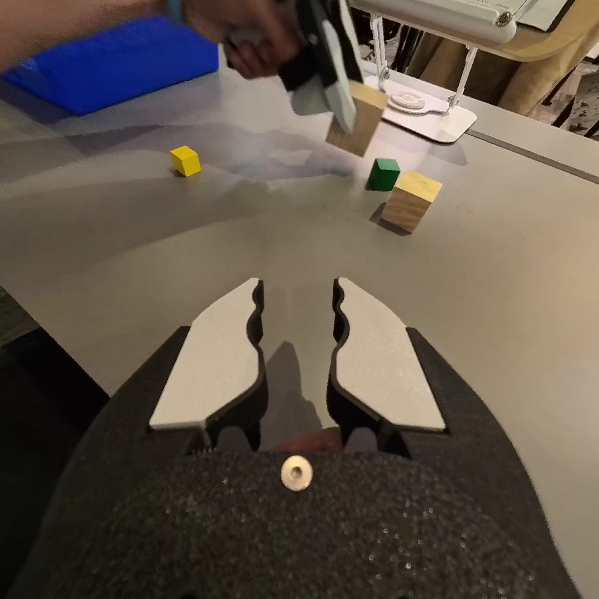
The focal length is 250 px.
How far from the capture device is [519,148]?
0.408 meters

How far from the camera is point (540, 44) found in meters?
0.270

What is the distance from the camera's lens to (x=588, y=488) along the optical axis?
15.4 centimetres

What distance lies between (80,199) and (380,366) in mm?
313

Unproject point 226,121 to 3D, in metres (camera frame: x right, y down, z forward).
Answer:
(-0.103, -0.253, 0.357)

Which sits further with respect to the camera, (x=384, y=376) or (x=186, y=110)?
(x=186, y=110)

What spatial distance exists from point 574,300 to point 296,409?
282 millimetres

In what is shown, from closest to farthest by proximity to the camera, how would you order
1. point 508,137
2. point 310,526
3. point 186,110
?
point 310,526 → point 186,110 → point 508,137

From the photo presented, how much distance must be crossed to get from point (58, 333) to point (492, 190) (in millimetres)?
478

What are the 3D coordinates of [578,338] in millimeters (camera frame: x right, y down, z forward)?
(238, 33, 214)

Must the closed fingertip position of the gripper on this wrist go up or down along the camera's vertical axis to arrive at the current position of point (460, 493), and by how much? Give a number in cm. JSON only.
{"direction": "down", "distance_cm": 4.8}

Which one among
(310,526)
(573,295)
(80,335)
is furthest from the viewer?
(573,295)

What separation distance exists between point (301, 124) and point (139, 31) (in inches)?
9.12

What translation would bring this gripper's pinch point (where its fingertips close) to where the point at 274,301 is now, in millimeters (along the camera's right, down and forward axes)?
(-20, 12, 61)

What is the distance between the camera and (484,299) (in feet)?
0.749

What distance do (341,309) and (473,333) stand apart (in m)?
0.167

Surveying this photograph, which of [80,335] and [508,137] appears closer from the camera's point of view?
[80,335]

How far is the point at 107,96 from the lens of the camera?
1.098ft

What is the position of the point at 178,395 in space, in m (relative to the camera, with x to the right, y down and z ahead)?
(-0.033, 0.026, 0.068)

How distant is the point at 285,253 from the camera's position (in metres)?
0.234

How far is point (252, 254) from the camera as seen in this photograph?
229 mm

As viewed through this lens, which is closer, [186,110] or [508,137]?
[186,110]

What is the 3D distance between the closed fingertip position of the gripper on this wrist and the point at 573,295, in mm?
282

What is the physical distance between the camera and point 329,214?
0.271 meters

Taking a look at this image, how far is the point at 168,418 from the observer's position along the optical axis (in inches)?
2.46

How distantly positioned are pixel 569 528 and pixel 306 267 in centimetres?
23.1

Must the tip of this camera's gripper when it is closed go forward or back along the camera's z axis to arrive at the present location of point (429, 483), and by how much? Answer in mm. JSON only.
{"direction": "back", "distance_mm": 95}
